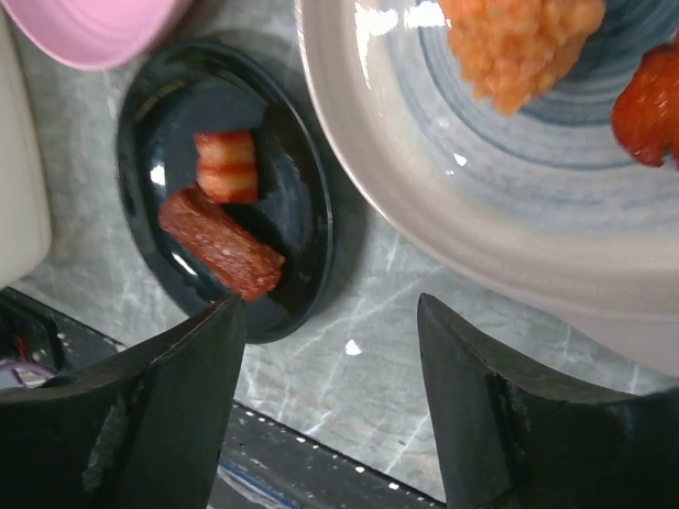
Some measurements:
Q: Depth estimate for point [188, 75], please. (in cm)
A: approx. 19.8 centimetres
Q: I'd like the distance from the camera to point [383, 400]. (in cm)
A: approx. 21.8 centimetres
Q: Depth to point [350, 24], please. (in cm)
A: approx. 15.2 centimetres
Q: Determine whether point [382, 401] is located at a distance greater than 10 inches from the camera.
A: no
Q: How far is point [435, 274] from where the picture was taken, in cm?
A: approx. 18.0 centimetres
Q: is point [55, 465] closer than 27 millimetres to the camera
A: no
